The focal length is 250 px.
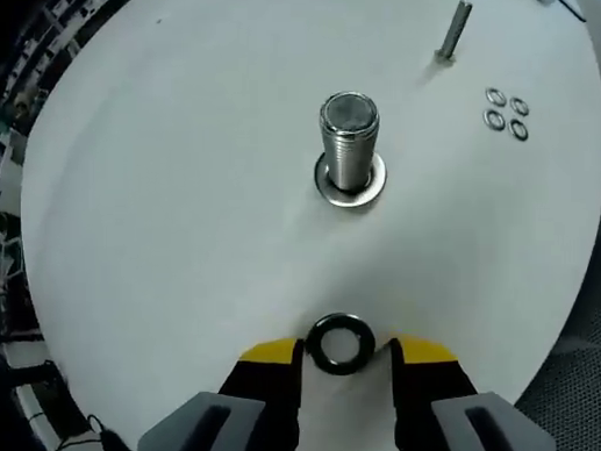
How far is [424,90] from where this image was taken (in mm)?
138

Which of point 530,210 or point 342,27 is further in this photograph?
point 342,27

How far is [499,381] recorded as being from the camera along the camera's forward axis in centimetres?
9.5

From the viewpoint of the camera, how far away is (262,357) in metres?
0.09

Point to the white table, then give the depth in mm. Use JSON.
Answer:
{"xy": [164, 180], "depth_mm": 161}

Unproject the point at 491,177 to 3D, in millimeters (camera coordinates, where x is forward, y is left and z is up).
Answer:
(120, -118, 32)

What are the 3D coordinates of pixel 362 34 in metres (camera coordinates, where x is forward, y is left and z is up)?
(0.157, -0.043, 0.162)

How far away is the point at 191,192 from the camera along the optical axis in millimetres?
154

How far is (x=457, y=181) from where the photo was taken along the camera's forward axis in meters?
0.12

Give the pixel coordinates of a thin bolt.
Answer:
(456, 29)

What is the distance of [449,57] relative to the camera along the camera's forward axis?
0.13m

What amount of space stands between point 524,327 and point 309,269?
0.478 ft

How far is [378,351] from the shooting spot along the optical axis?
117 millimetres

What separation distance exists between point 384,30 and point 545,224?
203 millimetres

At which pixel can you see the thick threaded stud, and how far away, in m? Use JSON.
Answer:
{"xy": [349, 140], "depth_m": 0.075}

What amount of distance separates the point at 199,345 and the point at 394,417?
129 mm

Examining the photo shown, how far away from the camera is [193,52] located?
7.44 inches

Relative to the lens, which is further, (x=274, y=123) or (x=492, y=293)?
(x=274, y=123)

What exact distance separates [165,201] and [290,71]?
12.9 cm

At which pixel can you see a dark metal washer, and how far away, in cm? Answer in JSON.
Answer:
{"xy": [341, 344], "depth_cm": 12.1}

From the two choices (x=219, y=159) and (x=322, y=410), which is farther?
(x=219, y=159)
